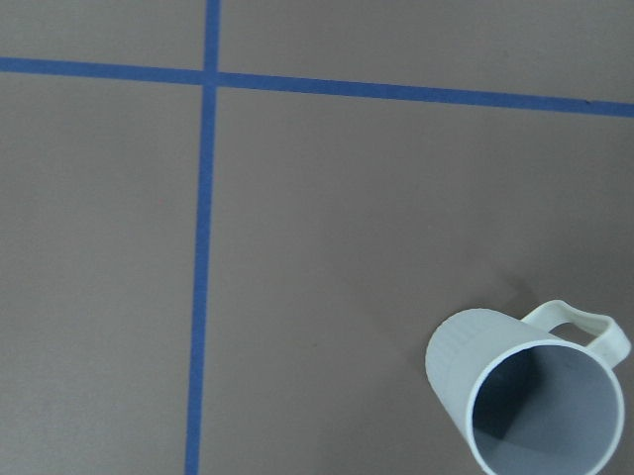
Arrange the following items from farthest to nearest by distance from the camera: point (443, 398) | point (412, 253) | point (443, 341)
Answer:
point (412, 253) > point (443, 341) > point (443, 398)

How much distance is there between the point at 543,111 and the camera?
0.32 meters

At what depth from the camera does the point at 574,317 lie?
29.5cm

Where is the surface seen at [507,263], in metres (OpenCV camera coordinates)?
(0.135, 0.017, 0.328)

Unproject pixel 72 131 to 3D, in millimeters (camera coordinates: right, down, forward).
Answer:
(-166, -74, 313)

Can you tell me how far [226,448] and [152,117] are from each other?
0.781 feet

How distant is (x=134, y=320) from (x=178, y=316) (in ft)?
0.10

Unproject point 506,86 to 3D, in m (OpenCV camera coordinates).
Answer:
(0.132, -0.107, 0.321)

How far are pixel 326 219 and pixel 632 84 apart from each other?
0.777 feet

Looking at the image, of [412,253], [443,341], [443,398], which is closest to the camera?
[443,398]

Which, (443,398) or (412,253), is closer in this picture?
(443,398)

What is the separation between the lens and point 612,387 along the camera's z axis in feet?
0.79

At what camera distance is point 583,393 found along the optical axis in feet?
0.87

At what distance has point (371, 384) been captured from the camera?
0.33 m

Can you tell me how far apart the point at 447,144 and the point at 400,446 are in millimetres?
218

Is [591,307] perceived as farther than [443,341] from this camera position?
Yes

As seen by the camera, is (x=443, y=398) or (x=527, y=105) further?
(x=527, y=105)

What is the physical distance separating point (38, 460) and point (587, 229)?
1.390ft

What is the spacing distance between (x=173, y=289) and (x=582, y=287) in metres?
0.29

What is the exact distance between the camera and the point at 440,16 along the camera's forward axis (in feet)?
1.04

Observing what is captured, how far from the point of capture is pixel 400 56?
0.32 metres

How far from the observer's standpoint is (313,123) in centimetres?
31.8

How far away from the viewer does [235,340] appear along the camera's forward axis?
324 mm
